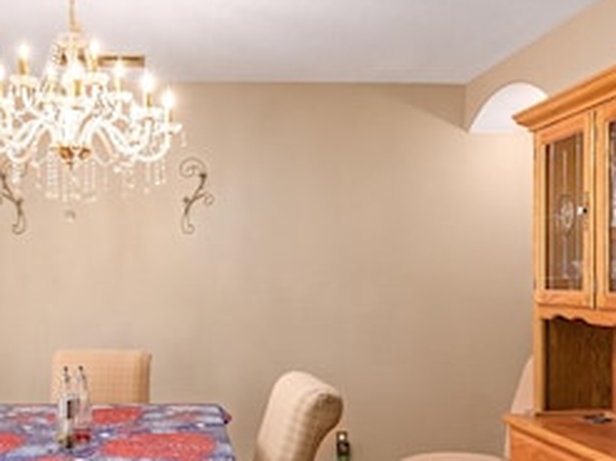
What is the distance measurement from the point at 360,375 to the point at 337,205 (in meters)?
1.01

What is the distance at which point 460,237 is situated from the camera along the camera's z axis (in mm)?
4603

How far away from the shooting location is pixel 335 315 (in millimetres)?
4449

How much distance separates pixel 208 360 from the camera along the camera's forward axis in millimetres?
4291

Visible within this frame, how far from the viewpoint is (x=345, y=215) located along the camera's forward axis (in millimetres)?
4492

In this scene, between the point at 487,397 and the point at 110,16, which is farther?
the point at 487,397

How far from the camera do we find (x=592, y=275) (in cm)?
270

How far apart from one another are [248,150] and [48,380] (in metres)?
1.77

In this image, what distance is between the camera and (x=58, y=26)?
131 inches

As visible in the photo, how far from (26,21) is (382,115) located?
2.16 metres

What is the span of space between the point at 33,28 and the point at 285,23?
1151mm

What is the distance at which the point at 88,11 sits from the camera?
10.4ft

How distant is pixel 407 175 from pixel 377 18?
1.30 m

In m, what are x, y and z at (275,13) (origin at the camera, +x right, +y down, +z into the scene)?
(-0.16, -0.93, 3.32)

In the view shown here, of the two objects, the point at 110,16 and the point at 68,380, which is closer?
the point at 68,380

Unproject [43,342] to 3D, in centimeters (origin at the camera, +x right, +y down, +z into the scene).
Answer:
(-154, 65, 412)

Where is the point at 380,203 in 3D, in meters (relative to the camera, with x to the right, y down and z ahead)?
(0.40, -0.15, 4.53)

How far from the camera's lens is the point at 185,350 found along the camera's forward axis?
4.27 metres

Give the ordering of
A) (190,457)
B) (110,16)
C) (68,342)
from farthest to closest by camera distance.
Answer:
(68,342) > (110,16) > (190,457)

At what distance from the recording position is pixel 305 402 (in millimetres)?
2206

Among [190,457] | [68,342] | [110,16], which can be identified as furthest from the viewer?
[68,342]

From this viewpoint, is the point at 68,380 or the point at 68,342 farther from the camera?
the point at 68,342

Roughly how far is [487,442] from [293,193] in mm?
1866
